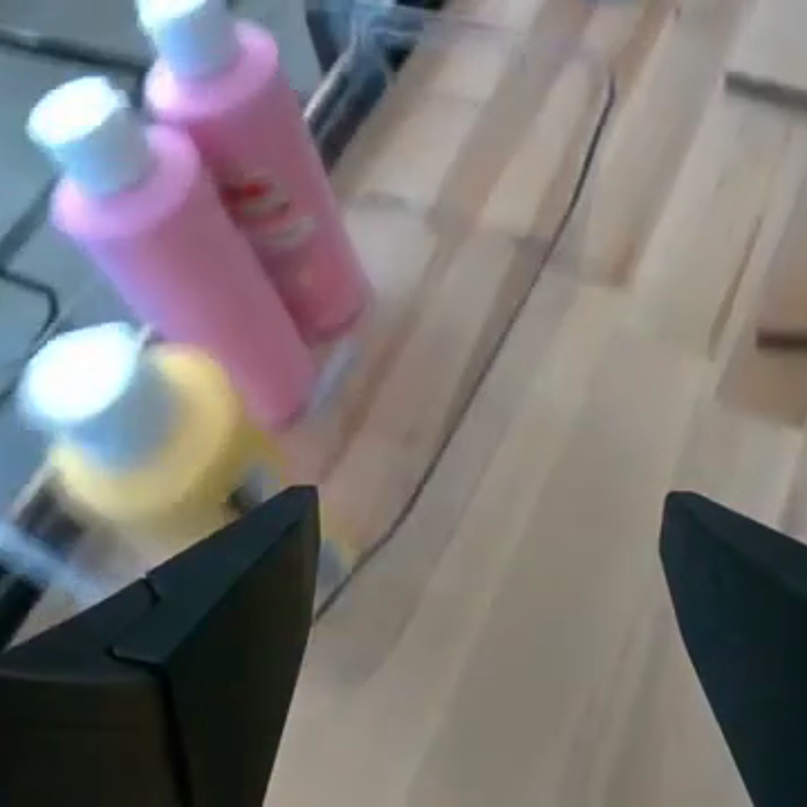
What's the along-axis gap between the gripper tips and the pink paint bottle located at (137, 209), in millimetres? 134 mm
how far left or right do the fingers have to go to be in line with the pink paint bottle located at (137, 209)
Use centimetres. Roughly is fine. left 10 cm
